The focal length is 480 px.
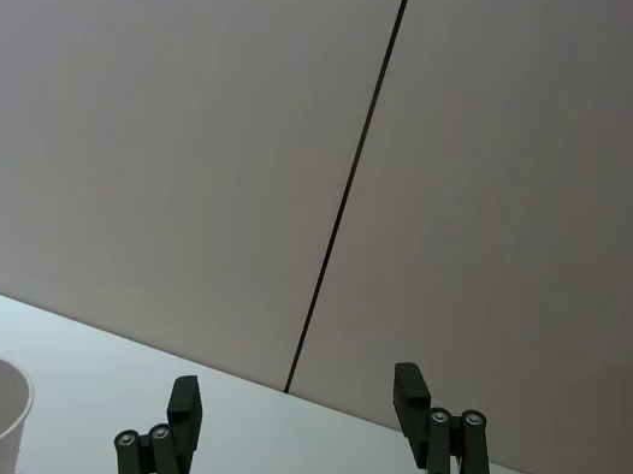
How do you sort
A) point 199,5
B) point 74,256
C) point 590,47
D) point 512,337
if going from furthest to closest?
1. point 74,256
2. point 512,337
3. point 199,5
4. point 590,47

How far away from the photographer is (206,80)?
412mm

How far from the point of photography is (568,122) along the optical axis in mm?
369

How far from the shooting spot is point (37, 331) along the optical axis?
44.7 cm

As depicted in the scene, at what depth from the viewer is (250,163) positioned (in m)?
0.431

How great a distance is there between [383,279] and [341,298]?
4.6 cm

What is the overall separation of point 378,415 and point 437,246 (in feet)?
0.652

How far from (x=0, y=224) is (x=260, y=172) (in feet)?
1.052

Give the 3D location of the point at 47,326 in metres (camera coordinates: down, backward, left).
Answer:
(0.091, -0.457, 0.272)

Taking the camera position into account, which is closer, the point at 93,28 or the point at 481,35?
the point at 481,35

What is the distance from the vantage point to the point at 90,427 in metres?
0.370

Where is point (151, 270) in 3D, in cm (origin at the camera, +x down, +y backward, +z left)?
(3.5, -49.3, 17.6)

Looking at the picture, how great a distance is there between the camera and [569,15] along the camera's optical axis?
0.345 meters

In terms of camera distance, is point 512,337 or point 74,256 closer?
point 512,337

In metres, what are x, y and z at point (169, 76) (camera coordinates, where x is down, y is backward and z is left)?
(-0.144, -0.417, 0.132)

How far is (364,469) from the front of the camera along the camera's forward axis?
41.1cm

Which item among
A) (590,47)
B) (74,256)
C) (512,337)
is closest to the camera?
(590,47)

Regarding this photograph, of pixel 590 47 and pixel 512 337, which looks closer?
pixel 590 47

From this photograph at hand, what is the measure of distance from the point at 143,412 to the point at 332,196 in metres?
0.251

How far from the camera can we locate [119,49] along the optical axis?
417mm

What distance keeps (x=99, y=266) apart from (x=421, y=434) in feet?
1.482

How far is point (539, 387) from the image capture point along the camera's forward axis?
1.488ft

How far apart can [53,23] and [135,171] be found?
151 mm
